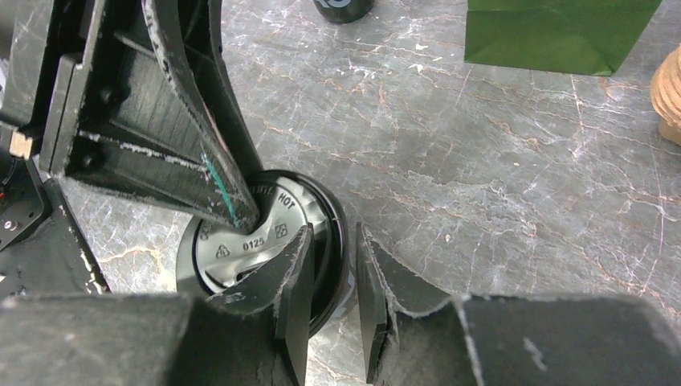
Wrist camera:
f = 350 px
[request] Looking down the gripper's axis, how far ahead of the tips is the green paper bag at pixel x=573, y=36?
[reply] 15.7 cm.
[request] What's the horizontal offset of the green paper bag from the tool tip in this view?
[reply] Right by 16.7 cm.
